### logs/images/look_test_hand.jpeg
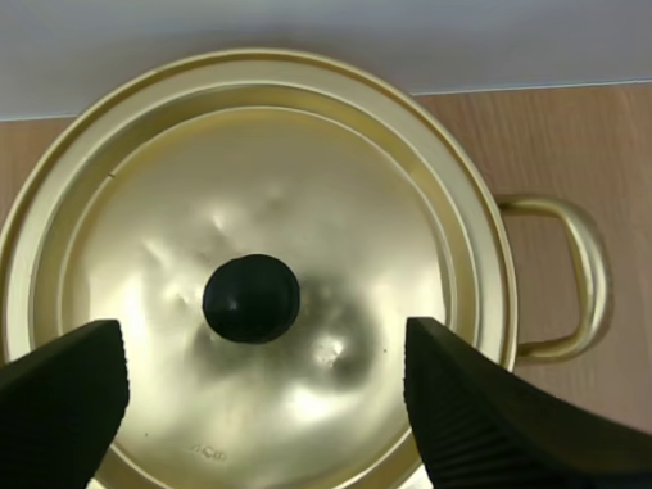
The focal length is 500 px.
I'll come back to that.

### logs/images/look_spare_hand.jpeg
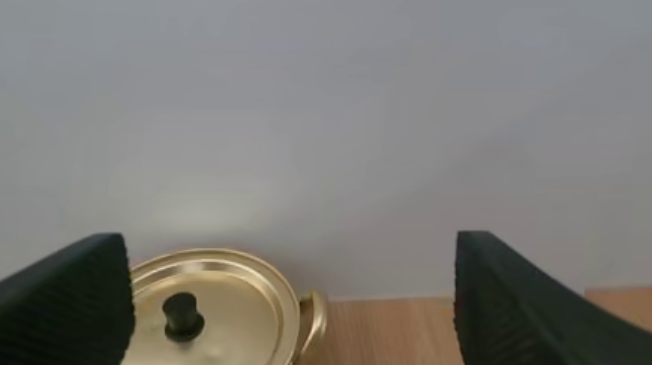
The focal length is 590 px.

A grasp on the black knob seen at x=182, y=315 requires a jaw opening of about 2.5 cm.
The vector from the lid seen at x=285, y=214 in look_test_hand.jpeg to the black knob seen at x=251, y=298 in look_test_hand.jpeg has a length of 3.5 cm.
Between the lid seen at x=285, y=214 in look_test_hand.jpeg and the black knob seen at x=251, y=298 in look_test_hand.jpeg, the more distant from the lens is the lid.
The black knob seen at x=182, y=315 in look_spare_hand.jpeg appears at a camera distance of 40.1 cm.
